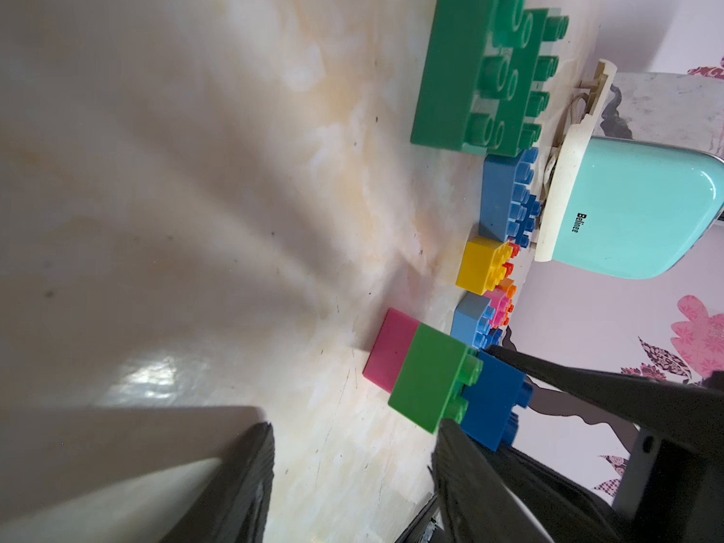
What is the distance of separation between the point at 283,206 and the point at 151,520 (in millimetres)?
71

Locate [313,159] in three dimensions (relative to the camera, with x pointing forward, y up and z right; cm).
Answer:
(7.6, 2.5, -1.2)

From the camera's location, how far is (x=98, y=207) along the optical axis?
0.143ft

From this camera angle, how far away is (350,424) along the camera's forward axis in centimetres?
15.1

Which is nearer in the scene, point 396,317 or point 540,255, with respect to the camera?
point 396,317

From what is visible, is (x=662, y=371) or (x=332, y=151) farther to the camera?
(x=662, y=371)

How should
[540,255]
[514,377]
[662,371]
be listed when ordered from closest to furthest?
[514,377] < [540,255] < [662,371]

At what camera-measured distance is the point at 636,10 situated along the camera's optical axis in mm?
476

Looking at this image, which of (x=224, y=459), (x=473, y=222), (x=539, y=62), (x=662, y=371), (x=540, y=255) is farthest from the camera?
(x=662, y=371)

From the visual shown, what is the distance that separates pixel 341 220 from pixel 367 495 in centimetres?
19.3

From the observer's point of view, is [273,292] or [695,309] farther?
[695,309]

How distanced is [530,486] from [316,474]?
83mm

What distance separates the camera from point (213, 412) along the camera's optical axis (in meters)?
0.07

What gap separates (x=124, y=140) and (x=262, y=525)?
3.76 inches

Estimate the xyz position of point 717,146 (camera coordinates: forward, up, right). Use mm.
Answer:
(369, 131, 394)

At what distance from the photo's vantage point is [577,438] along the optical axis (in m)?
0.70

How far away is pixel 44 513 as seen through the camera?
0.168ft

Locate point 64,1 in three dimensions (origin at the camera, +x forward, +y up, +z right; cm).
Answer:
(3.4, 2.9, -3.4)

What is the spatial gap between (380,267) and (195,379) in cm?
7.4

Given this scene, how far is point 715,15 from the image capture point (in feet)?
1.49

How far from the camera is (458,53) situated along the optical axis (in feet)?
0.32

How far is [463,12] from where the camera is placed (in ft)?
0.31

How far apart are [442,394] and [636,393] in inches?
2.64
